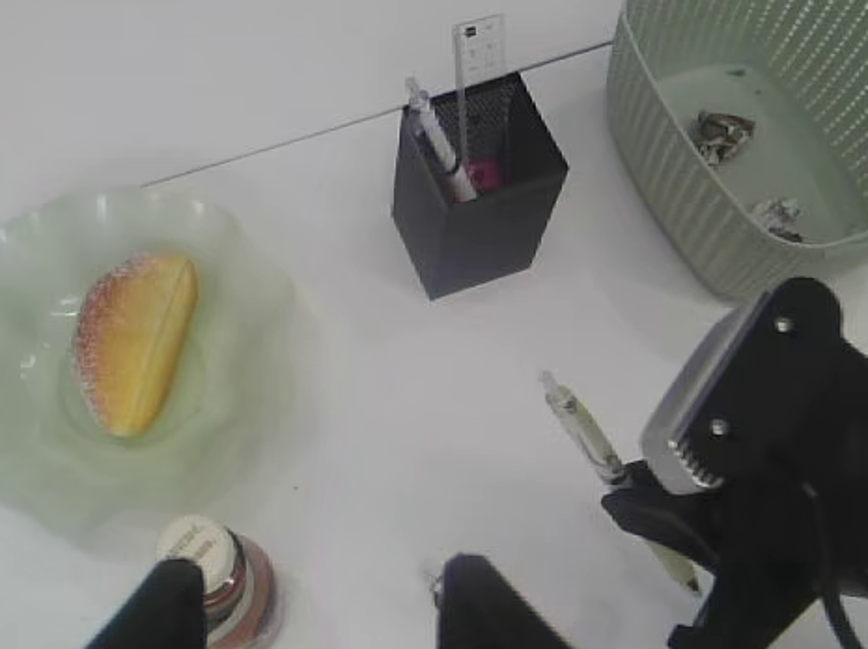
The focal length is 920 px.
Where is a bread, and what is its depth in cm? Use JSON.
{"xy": [137, 314], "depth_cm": 52.9}
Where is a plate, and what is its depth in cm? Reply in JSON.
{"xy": [15, 429], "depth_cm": 54.6}
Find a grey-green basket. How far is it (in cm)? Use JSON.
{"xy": [792, 47], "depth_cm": 62.5}
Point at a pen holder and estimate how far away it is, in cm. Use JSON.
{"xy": [463, 243], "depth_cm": 53.5}
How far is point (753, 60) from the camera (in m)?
0.649
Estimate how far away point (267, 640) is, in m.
0.488
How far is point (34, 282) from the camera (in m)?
0.577
